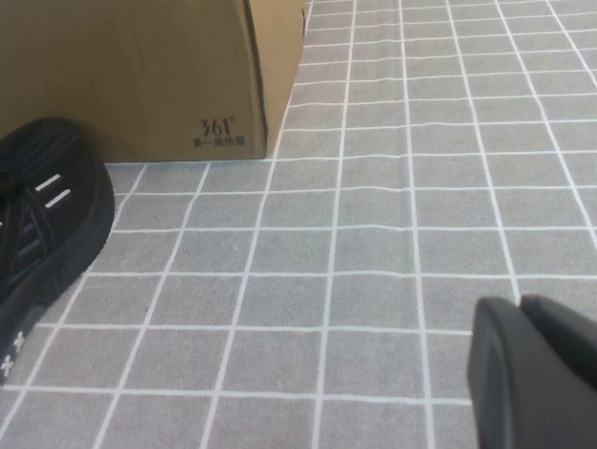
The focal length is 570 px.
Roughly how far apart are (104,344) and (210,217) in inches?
4.27

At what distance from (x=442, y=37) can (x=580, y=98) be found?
155 millimetres

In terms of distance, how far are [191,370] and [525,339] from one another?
211mm

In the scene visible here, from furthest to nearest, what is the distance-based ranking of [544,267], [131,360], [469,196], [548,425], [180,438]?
[469,196] > [544,267] > [131,360] > [180,438] > [548,425]

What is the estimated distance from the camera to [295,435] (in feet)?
0.811

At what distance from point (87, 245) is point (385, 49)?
339 millimetres

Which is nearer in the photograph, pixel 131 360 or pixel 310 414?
pixel 310 414

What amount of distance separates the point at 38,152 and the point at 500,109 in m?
0.329

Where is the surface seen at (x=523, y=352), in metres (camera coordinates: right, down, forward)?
(0.035, 0.020, 0.091)

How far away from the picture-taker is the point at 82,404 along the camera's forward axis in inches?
10.63

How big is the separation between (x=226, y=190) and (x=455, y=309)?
17.5 centimetres

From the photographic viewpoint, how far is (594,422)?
0.234 feet

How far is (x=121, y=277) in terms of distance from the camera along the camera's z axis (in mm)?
335

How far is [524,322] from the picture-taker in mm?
102

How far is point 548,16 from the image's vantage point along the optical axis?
0.563 metres

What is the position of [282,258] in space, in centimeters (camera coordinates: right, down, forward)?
(-0.9, 2.0, 33.4)

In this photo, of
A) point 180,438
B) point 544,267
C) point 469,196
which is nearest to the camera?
point 180,438

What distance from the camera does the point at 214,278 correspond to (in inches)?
12.87

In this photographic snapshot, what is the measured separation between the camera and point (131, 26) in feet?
1.156

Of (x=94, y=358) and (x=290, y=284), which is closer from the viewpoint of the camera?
(x=94, y=358)

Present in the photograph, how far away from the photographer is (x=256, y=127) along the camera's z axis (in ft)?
1.293

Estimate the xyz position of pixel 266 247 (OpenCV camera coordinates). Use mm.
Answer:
(-19, 14, 342)

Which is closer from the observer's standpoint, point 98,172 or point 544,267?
point 544,267
